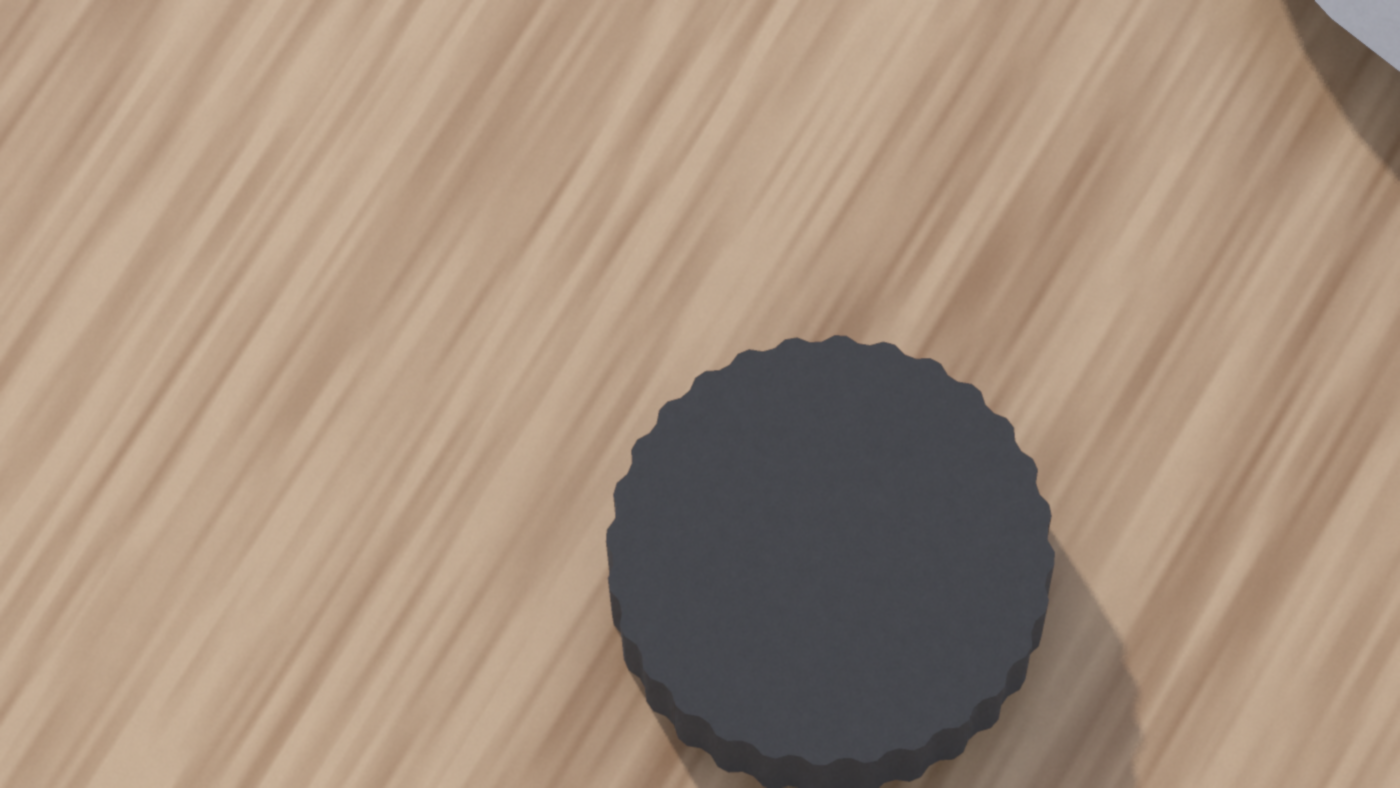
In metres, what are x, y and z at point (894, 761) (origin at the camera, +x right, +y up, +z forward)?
(0.025, -0.047, 0.612)

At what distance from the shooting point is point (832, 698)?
0.608 metres

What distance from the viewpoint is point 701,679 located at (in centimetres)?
60.9

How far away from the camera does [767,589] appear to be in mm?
613

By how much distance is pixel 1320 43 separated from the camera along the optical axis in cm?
65.4

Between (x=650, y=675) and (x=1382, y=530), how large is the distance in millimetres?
100

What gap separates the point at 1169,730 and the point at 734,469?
0.216ft

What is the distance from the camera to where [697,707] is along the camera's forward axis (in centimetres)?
60.8

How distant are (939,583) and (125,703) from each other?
0.351ft

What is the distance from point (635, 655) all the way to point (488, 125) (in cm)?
8.0

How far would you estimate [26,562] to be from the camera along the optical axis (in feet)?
2.075

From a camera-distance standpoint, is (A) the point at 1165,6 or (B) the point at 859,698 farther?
(A) the point at 1165,6

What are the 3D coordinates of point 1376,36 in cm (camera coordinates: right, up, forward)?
(8.9, 4.7, 63.5)

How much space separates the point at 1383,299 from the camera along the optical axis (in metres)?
0.642

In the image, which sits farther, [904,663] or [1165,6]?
[1165,6]

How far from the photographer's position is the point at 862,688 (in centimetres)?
60.9

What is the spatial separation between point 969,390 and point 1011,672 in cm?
3.7

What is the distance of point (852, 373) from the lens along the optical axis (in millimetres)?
622

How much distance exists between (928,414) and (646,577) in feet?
0.138

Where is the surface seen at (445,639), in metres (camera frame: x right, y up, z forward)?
(-0.033, -0.032, 0.628)
